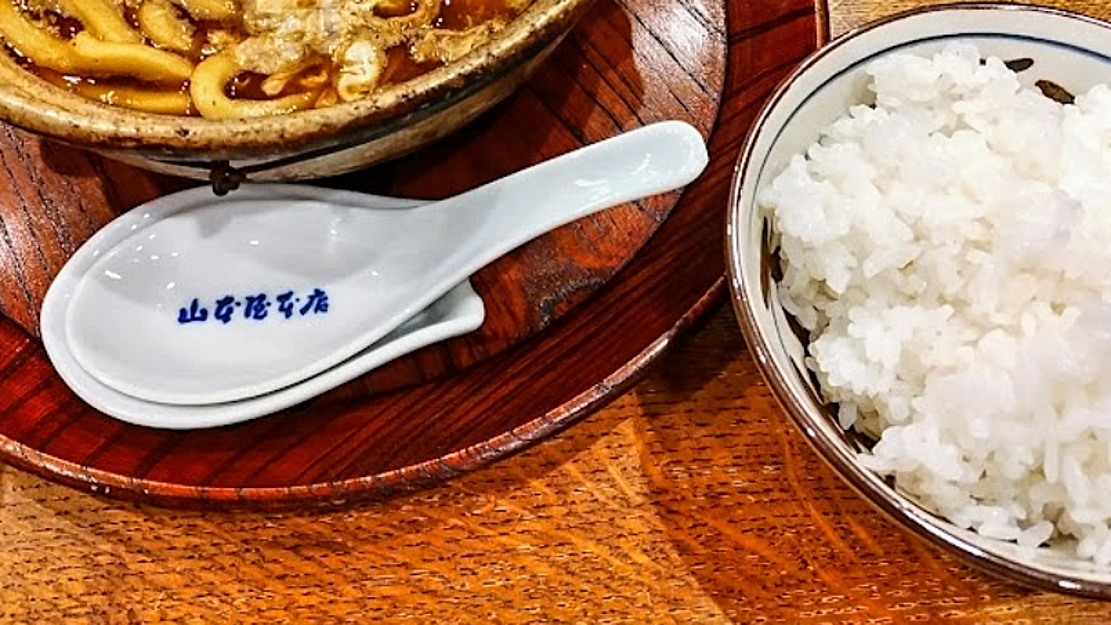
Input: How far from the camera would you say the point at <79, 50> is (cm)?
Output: 48.7
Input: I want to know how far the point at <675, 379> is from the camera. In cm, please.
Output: 48.5
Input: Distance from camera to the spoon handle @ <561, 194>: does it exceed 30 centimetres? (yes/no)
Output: yes
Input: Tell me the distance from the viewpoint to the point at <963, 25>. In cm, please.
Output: 49.3
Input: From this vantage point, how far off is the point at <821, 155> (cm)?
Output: 47.8
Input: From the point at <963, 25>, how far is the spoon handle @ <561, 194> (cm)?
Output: 11.1
